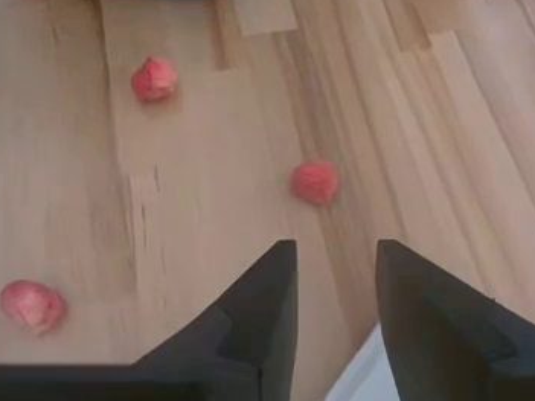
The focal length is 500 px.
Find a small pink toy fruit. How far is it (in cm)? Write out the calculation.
Position in the image: (31, 302)
Edges: (4, 285), (58, 322)
Span in pixels = √((58 - 4)² + (322 - 285)²) = 65 px
Real span ≈ 3.3 cm
Distance = focal length · real span / span in pixels = 500 · 3.3 / 65 = 25.4 cm
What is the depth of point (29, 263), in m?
0.272
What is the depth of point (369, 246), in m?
0.300
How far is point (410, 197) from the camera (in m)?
0.317
